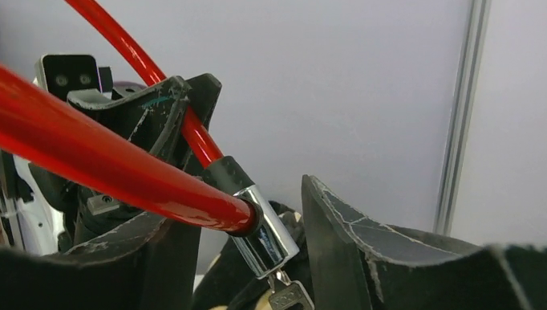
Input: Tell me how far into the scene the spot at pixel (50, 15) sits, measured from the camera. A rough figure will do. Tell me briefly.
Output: Its depth is about 64 cm.
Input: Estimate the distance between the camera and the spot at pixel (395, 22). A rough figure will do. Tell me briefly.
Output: The depth is 74 cm.
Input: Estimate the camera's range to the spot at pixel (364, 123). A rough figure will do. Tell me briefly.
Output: It's 81 cm away.
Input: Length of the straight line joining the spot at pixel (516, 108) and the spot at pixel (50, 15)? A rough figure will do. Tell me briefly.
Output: Just about 92 cm.
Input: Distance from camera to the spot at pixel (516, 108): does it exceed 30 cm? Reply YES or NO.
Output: YES.
